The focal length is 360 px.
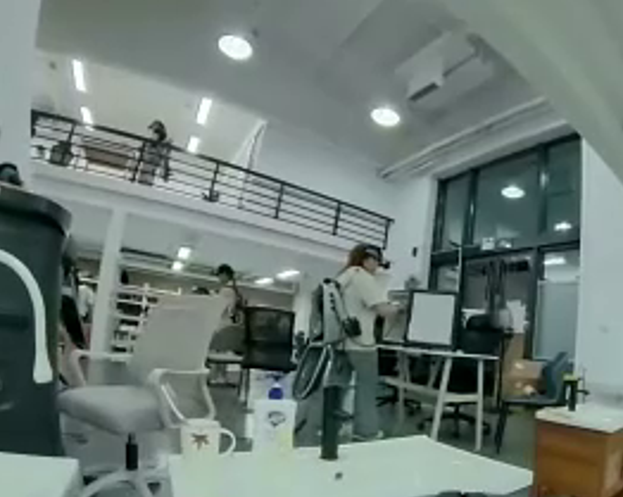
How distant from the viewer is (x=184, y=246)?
6.294m

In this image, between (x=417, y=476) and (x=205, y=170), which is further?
(x=205, y=170)

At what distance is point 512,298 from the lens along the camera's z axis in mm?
5057

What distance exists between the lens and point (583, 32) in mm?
1516

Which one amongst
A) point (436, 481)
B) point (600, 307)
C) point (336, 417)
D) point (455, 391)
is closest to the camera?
point (436, 481)

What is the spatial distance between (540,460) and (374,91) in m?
6.356

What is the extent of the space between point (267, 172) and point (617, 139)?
18.978ft

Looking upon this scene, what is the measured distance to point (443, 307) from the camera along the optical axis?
2537mm

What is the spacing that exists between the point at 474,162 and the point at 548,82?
476.7 cm

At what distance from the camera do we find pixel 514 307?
16.156 feet

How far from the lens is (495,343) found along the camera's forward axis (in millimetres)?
2901

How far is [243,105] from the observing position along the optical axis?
256.05 inches

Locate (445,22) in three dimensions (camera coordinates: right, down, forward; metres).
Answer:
(1.579, -3.227, 4.561)

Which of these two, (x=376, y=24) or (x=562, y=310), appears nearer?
(x=562, y=310)

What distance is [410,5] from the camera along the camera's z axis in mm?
4537

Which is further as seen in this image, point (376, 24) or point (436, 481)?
point (376, 24)

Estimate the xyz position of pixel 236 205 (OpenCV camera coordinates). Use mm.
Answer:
(-1298, -743, 6682)

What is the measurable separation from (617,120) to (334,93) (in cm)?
532.1

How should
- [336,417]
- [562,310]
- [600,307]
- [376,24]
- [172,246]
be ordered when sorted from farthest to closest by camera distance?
[172,246] → [376,24] → [562,310] → [600,307] → [336,417]

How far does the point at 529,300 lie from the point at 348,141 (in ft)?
14.983

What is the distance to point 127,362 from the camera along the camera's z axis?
166.9cm

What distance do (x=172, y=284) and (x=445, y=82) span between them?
5399 mm

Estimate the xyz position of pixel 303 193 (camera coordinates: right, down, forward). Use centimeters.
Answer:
(-17.1, -102.4, 712.4)
